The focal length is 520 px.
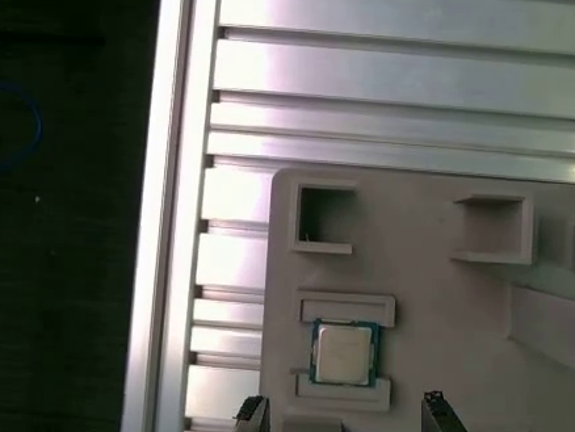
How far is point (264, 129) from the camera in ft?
1.052

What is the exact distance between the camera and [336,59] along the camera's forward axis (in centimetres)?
31.8

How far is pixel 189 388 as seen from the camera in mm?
318

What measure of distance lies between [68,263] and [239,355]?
1.020m

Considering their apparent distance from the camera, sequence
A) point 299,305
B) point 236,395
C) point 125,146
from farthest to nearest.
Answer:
point 125,146, point 236,395, point 299,305

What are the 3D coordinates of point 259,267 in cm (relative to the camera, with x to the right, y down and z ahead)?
(-1.7, 3.1, 31.7)

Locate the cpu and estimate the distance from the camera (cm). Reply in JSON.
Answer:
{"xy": [343, 352], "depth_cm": 29.1}

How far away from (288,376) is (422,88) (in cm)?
19.0

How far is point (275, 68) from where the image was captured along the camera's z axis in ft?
1.051

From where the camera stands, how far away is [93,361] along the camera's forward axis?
1.205 metres

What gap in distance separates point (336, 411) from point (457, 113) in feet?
0.635

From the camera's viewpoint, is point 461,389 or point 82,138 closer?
point 461,389

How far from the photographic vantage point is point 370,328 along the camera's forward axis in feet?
0.959

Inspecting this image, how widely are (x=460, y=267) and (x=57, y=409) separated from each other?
1.173m

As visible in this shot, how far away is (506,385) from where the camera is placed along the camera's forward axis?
0.981 ft

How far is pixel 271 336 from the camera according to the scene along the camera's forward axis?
1.010ft

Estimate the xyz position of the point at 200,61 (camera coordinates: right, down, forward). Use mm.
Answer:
(-54, -96, 323)

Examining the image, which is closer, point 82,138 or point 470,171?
point 470,171
